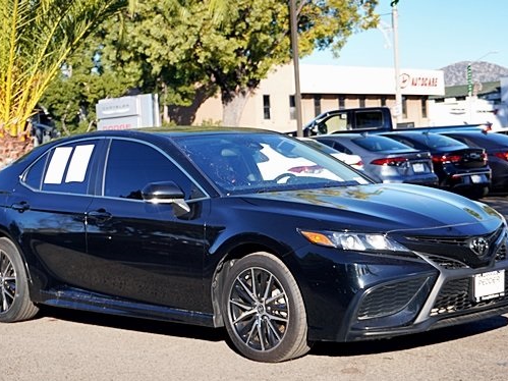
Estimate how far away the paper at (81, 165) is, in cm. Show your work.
Opposite edges: (85, 144), (74, 182)
Real size ≈ 28.5 cm
Size in the image = √((85 - 74)² + (182 - 144)²) = 40 px
Focal length ≈ 1050 px
Distance = focal length · real size / size in the image = 1050 · 28.5 / 40 = 748.1 cm
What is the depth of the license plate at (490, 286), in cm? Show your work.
Opposite edges: (489, 271), (489, 299)
Real size ≈ 16.4 cm
Size in the image = 299 - 271 = 28 px
Distance = focal length · real size / size in the image = 1050 · 16.4 / 28 = 615.0 cm
